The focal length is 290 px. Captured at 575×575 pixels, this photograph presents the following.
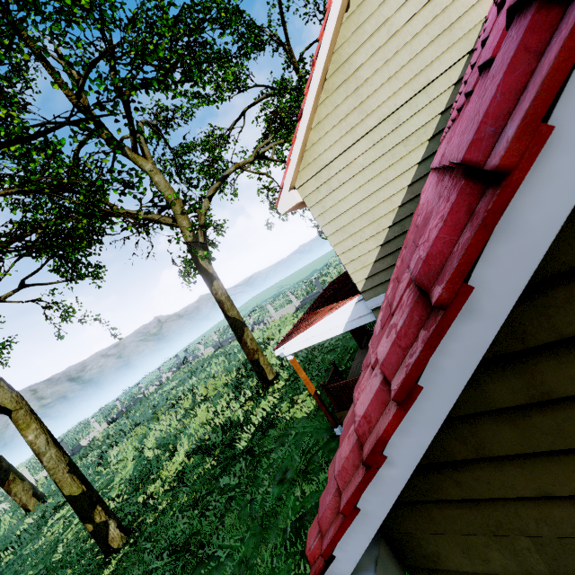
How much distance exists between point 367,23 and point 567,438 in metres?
6.33

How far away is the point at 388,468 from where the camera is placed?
128cm

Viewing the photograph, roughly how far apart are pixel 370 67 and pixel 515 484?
6112 millimetres

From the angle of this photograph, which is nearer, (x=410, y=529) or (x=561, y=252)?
(x=561, y=252)

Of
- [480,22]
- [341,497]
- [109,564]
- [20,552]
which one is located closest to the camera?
[341,497]

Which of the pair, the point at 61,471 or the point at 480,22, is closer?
the point at 480,22

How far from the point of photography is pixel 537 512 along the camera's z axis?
1385mm

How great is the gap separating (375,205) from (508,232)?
5398mm

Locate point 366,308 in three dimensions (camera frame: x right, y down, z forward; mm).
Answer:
(1851, 497, 6770)

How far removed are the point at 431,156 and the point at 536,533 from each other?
5.38 meters

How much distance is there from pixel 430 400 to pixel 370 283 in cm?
557

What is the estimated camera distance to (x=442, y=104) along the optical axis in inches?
192

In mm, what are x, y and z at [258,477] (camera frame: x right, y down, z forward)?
(-906, 5897, 8922)

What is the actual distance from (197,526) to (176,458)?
5.56 metres

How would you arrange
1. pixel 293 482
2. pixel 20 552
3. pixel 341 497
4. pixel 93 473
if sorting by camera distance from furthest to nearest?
pixel 93 473, pixel 20 552, pixel 293 482, pixel 341 497

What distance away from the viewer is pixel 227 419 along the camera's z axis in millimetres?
13648

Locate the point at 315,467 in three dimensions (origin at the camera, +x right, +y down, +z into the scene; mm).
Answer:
(774, 4924, 7859)

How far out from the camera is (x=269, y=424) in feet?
37.4

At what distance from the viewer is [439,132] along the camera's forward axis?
5.03 meters

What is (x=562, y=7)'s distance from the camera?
69 cm

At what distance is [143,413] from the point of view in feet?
86.6

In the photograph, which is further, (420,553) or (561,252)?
(420,553)

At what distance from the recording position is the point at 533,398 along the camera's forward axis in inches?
47.4
